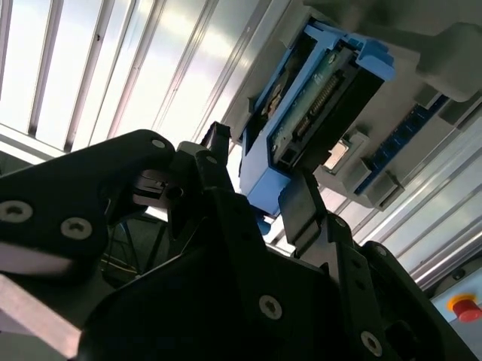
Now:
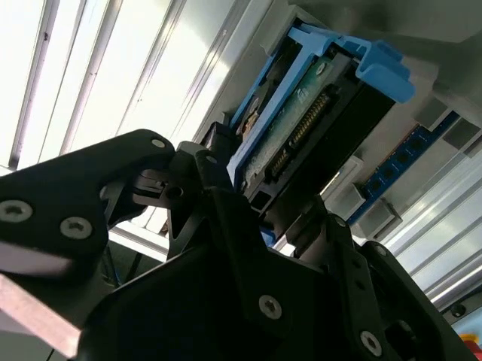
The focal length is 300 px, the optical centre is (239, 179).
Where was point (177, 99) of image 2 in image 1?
[208, 88]
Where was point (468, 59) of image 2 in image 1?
[439, 48]
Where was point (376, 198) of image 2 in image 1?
[380, 170]
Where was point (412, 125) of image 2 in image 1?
[411, 105]
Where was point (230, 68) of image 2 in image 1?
[253, 60]
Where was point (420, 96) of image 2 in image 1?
[418, 79]
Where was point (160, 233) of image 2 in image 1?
hidden
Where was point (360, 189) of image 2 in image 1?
[366, 163]
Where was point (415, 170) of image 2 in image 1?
[415, 145]
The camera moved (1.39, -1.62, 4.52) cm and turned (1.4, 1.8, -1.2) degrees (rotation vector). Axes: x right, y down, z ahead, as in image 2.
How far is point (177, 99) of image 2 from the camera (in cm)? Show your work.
Same point in image 1: (208, 88)
Lens distortion: small
Corrected for the turn = (208, 88) rotated by (-1.4, -1.8, 1.2) degrees = (201, 95)
Parallax in x = 201 - 177 = 24 px
Pixels from centre = 201 - 239 = -38 px
Depth = (focal length * move right - pixels from centre * move ahead) / parallax = (300 * 1.39 - (-38) * 4.52) / 24 = (417 - (-171.76)) / 24 = 588.76 / 24 = 24.5 cm
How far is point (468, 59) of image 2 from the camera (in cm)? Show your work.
Same point in image 1: (439, 48)
Lens distortion: small
Corrected for the turn = (439, 48) rotated by (-1.4, -1.8, 1.2) degrees = (426, 63)
Parallax in x = 426 - 468 = -42 px
Pixels from centre = 426 - 239 = 187 px
Depth = (focal length * move right - pixels from centre * move ahead) / parallax = (300 * 1.39 - 187 * 4.52) / (-42) = (417 - 845.24) / (-42) = -428.24 / (-42) = 10.2 cm
